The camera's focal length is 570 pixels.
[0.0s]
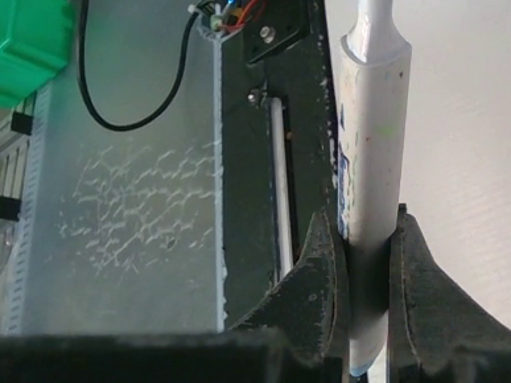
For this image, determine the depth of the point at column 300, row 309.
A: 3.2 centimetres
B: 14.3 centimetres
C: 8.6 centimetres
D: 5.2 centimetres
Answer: C
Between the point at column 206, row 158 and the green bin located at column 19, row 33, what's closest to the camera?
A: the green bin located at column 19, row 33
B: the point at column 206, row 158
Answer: B
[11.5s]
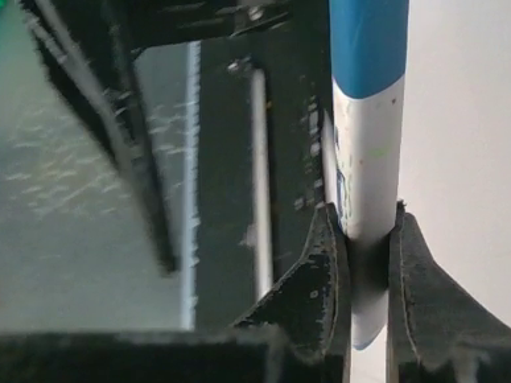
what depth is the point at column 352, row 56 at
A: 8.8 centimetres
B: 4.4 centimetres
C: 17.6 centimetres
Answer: A
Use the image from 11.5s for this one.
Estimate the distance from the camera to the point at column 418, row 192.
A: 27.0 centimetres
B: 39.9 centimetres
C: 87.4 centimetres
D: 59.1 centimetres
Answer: B
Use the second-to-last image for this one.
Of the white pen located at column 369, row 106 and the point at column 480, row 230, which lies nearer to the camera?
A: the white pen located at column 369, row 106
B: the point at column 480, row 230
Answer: A
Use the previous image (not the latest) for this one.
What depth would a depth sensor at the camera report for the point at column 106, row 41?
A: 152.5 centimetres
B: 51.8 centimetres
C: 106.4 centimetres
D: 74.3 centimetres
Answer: D
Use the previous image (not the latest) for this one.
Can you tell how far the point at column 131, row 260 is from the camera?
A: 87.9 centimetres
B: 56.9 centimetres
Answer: B
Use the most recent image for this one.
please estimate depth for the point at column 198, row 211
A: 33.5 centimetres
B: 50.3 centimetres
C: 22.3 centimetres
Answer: B
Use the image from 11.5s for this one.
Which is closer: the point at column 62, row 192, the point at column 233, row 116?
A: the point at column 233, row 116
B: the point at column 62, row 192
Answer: A
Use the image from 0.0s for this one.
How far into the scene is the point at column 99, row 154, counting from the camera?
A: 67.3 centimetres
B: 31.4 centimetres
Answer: A
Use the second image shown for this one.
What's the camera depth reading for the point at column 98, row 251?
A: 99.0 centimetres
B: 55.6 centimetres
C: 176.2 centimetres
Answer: B
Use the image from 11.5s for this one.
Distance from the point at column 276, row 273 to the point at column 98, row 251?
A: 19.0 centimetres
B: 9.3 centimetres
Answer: A
